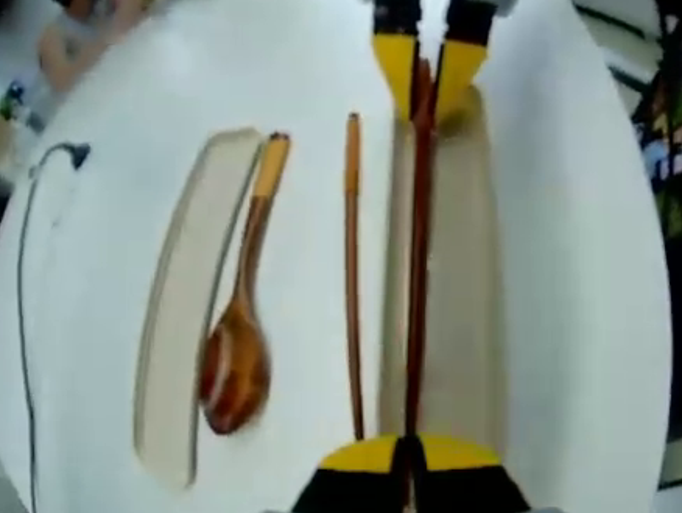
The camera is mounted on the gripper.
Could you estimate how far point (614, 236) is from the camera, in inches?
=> 5.3in
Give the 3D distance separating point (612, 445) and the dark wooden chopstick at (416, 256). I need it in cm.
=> 14.2cm
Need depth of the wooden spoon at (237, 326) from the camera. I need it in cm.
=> 16.2cm
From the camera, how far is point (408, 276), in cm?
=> 15.6cm
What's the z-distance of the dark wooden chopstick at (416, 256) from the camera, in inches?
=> 6.0in
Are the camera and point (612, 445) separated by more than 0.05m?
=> yes
